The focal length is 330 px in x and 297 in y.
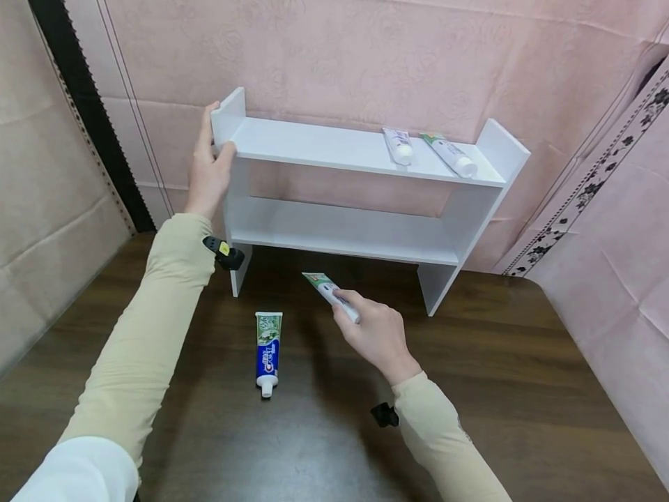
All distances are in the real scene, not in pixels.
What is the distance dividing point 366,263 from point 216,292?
36.9 centimetres

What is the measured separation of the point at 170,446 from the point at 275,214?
1.388ft

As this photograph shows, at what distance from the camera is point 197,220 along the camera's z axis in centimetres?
38.7

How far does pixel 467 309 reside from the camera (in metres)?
0.736

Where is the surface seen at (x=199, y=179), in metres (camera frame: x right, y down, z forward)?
(-0.167, -0.098, 0.405)

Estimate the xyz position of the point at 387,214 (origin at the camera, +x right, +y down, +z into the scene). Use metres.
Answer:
(0.107, -0.082, 0.671)

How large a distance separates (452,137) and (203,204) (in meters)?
0.440

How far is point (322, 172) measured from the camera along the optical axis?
660 mm

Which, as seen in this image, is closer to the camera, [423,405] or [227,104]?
[423,405]

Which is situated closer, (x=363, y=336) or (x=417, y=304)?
(x=363, y=336)

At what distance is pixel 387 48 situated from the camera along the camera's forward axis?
0.499 metres

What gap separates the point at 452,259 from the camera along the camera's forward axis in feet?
1.965

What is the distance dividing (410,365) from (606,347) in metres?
0.466

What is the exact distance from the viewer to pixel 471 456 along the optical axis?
37.4cm

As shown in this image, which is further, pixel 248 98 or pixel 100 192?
pixel 100 192

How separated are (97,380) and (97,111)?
1.767 feet

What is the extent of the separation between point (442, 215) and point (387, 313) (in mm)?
370

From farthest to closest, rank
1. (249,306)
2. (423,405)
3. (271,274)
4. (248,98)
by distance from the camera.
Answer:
(271,274) > (249,306) > (248,98) > (423,405)

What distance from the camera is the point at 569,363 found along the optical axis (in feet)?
2.148

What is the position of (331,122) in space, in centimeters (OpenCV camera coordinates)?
(-0.6, -25.6, 59.4)

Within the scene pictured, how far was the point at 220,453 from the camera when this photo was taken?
447 mm

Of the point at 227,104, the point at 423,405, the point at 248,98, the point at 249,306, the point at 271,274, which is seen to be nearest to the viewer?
the point at 423,405

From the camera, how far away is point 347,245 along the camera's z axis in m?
0.580
